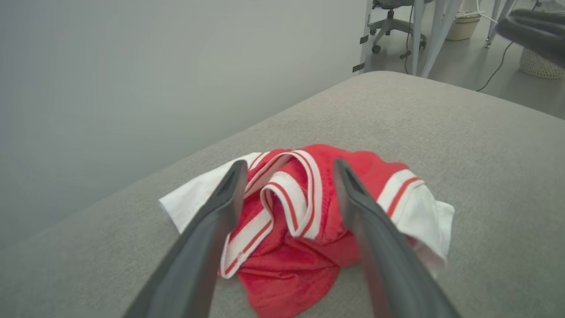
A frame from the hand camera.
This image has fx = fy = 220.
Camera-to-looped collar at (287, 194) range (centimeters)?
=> About 15.1 centimeters
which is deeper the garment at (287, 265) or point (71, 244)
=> Point (71, 244)
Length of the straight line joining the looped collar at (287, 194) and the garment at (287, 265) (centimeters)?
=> About 6.0 centimeters
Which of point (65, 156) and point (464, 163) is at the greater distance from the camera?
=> Point (65, 156)
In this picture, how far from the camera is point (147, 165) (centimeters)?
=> About 49.2 centimeters
